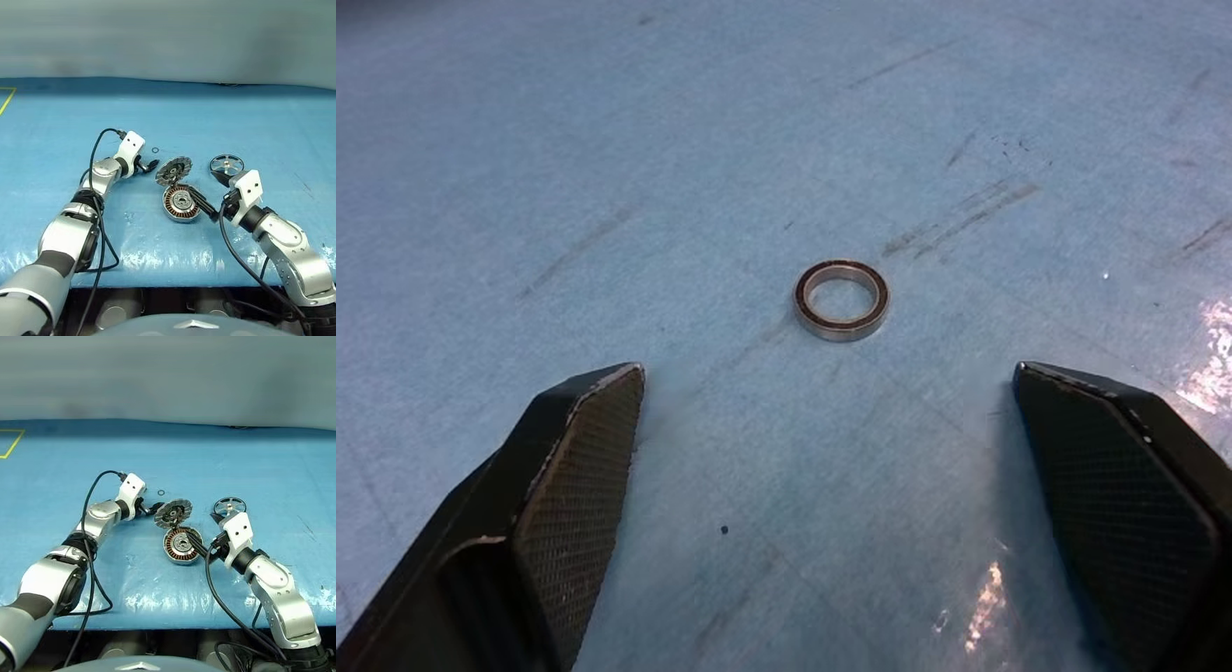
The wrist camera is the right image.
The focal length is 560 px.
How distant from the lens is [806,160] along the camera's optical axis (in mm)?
154

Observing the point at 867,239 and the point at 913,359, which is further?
the point at 867,239

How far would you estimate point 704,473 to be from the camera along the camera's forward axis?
3.98 inches

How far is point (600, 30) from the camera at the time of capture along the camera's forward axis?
0.214 meters

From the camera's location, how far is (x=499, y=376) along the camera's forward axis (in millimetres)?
118

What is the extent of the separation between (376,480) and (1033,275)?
14.4 centimetres

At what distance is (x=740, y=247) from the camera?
135 mm

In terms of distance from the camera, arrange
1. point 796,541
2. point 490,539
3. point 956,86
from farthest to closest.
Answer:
point 956,86
point 796,541
point 490,539

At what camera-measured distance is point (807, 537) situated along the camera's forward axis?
0.093 metres

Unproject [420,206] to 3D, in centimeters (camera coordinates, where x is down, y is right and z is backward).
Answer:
(-3.9, -10.5, -15.5)

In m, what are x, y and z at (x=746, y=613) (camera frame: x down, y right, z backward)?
(0.043, -0.006, -0.087)

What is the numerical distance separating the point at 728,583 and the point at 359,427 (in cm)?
8.6

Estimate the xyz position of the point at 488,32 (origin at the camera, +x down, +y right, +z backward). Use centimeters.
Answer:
(-12.6, -12.2, -22.1)

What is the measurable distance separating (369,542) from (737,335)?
0.078 m

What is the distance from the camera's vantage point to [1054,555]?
8.8cm

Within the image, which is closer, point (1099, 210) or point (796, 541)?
point (796, 541)

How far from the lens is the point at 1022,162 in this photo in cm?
14.7

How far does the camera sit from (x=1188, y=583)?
0.061m

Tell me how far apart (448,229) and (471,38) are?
121 mm

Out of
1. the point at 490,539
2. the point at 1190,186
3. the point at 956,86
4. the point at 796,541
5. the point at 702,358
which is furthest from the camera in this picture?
the point at 956,86

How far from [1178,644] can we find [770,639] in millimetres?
53

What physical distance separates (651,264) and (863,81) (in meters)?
0.097

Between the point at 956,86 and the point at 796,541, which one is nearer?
the point at 796,541
